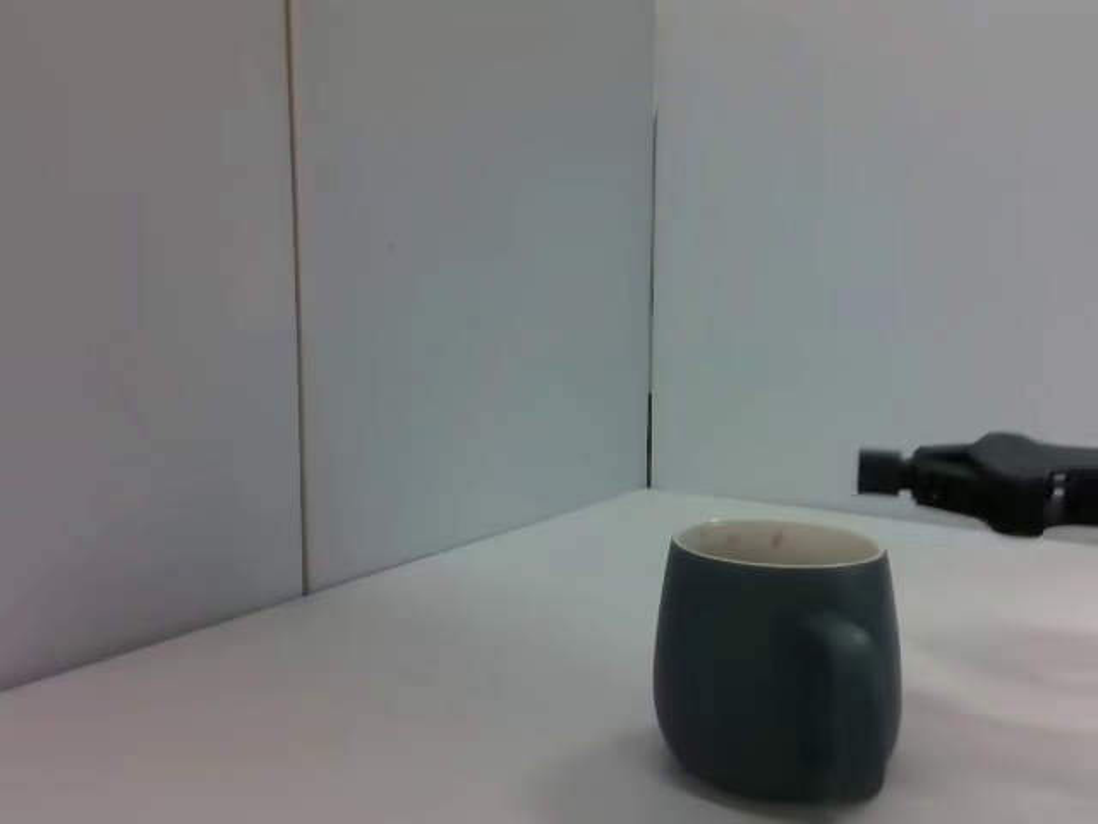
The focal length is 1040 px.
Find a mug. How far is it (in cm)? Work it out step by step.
Position in the image: (776, 636)
Opposite edges: (656, 661), (899, 661)
Size in pixels = 899 - 656 = 243 px
Actual size ≈ 9.0 cm
Distance from the camera = focal length × actual size / size in pixels = 1040 × 9.0 / 243 = 38.5 cm
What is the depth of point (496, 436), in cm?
76.2
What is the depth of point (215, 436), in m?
0.57
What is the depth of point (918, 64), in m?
0.77
